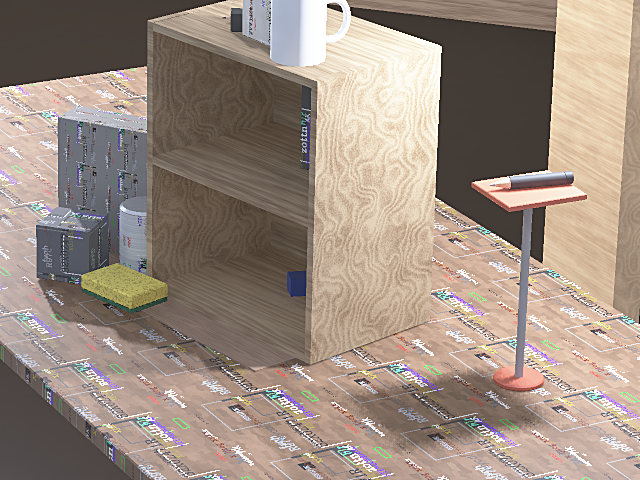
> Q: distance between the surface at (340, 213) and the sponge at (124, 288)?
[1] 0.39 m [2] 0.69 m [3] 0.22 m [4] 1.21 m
[1] 0.39 m
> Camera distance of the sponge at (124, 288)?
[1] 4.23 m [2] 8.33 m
[1] 4.23 m
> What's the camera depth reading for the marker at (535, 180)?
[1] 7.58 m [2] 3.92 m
[2] 3.92 m
